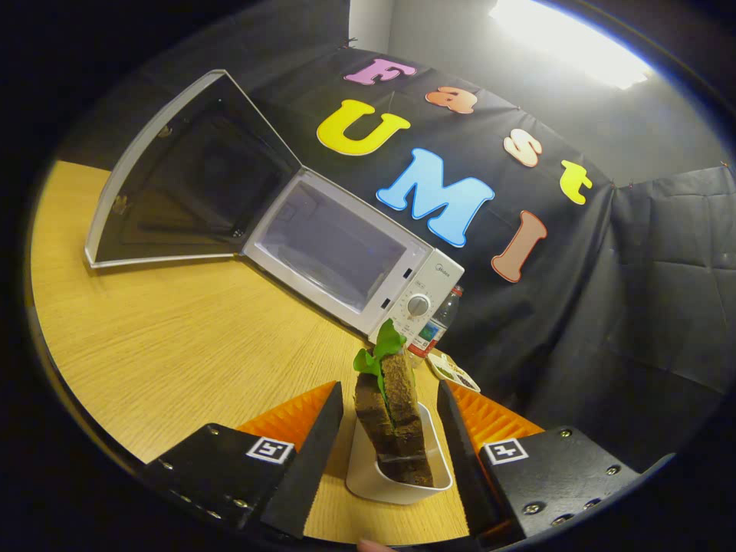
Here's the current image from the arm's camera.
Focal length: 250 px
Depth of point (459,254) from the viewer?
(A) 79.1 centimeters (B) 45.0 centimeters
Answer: A
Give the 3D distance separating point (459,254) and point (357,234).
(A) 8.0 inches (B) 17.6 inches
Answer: B
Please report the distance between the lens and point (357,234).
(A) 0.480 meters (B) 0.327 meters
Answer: A
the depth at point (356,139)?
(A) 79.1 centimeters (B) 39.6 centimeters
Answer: A
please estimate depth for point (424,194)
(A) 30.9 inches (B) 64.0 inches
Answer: A
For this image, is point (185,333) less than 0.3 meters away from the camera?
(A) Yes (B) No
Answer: A
